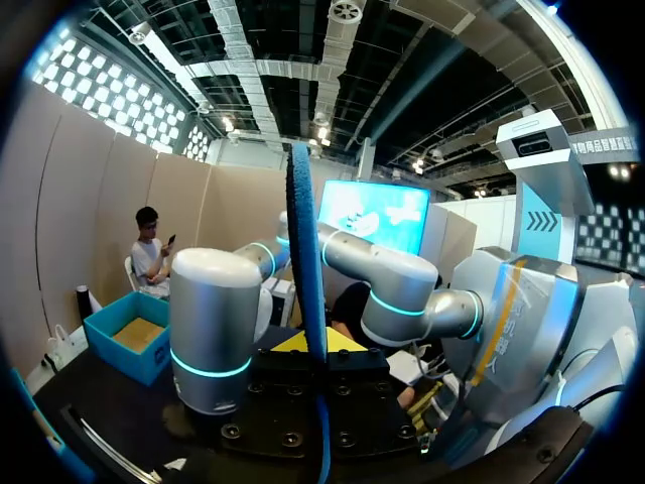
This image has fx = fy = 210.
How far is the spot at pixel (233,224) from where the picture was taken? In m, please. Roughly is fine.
About 2.4 m
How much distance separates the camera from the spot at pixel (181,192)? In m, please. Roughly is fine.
About 2.1 m
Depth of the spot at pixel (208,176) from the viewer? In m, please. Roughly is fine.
About 2.4 m
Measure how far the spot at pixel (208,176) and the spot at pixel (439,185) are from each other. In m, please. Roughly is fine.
About 8.1 m
